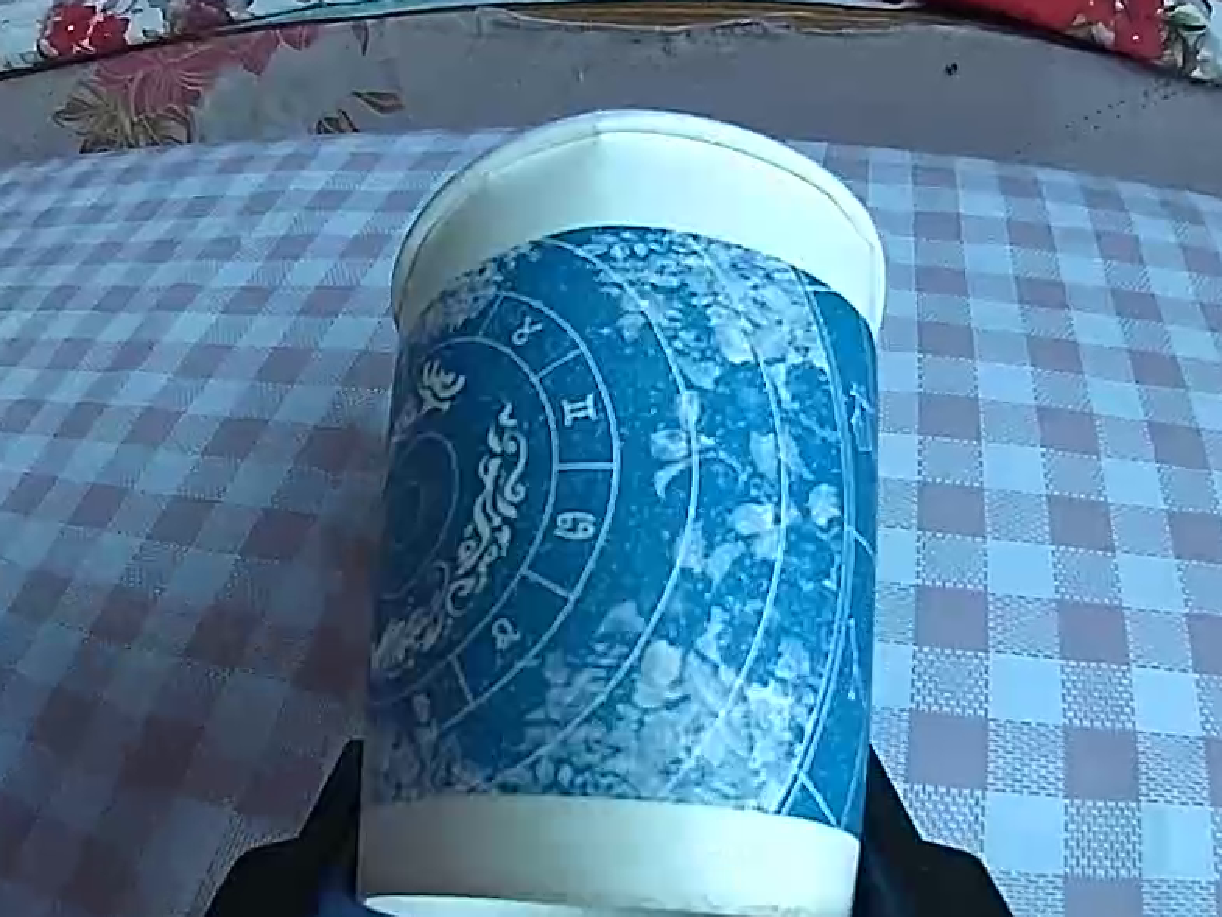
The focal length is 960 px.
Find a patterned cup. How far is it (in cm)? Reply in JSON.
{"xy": [623, 536], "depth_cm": 8.4}
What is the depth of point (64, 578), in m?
0.205
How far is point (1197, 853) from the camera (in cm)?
13.3
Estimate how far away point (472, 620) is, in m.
0.085
